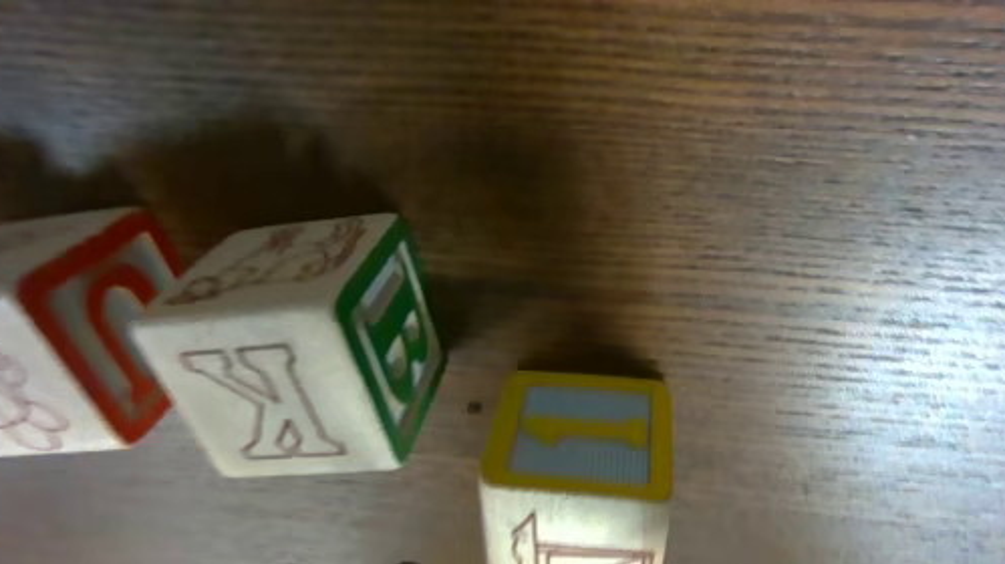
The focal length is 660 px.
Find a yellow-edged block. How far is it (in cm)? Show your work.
Position in the image: (575, 476)
Endpoints: (482, 486), (667, 500)
Apparent span = sqrt((667 - 482)**2 + (500 - 486)**2) = 186 px
Actual span ~ 2.8 cm
Depth = focal length * actual span / apparent span = 660 * 2.8 / 186 = 9.9 cm
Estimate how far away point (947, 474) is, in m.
0.128
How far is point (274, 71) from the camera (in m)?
0.096
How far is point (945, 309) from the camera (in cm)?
10.7
